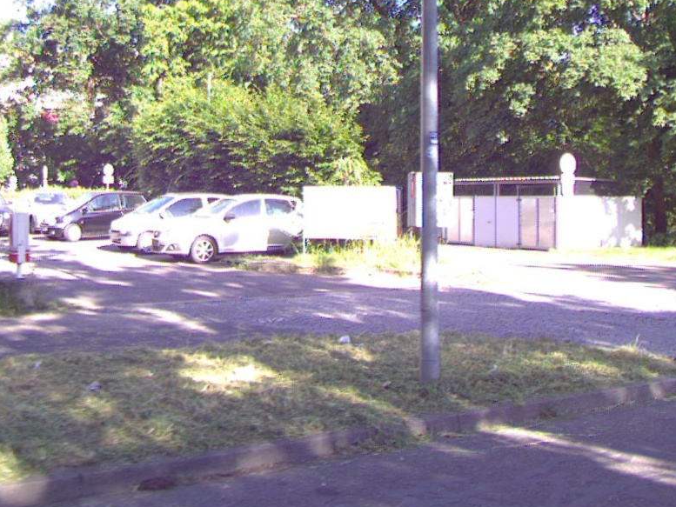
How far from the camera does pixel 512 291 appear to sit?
1406 centimetres

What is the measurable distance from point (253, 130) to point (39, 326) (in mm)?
12512

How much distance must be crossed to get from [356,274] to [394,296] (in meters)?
2.98

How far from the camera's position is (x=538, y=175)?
91.6 ft

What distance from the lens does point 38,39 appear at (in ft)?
209

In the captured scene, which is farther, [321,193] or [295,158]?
[295,158]

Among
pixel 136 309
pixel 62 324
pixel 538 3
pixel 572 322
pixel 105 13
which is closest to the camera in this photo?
pixel 62 324

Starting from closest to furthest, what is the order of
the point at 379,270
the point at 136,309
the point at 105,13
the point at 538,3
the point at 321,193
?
the point at 136,309 < the point at 379,270 < the point at 321,193 < the point at 538,3 < the point at 105,13

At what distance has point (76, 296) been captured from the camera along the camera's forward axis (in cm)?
1172

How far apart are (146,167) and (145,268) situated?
41.0 ft

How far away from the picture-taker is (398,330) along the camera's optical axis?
952 centimetres

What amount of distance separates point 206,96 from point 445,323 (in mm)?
14791

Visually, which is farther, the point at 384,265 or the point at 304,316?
the point at 384,265

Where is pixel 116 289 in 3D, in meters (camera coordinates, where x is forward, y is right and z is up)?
(12.51, -3.31, -0.52)

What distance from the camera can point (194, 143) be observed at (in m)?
23.5

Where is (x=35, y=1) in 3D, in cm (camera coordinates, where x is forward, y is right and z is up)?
(6566, -2449, 1962)

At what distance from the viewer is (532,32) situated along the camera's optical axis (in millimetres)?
27757

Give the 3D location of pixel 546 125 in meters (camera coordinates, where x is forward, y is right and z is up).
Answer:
(39.44, 9.10, 5.52)

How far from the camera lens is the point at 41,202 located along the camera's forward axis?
88.6 ft

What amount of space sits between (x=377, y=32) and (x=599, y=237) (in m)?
13.5

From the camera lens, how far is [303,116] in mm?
19712

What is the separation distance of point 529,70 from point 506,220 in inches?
185

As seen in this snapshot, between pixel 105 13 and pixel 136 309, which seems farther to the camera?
pixel 105 13
